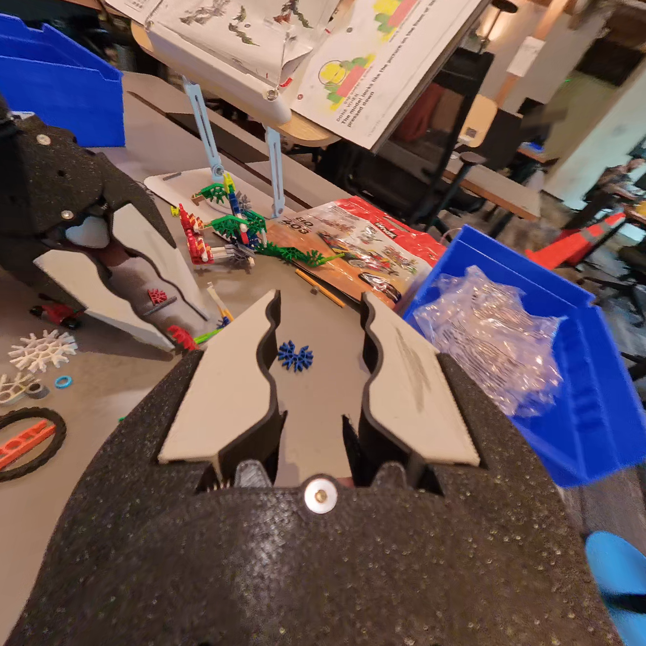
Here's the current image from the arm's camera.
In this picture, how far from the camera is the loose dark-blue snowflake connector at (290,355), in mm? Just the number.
282

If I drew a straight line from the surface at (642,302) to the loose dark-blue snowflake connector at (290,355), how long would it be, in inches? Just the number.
184.4

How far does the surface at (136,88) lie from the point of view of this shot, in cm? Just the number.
67.9

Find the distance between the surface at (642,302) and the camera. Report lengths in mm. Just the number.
3120

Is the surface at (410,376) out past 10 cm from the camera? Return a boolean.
False

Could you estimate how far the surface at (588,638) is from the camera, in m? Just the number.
0.039

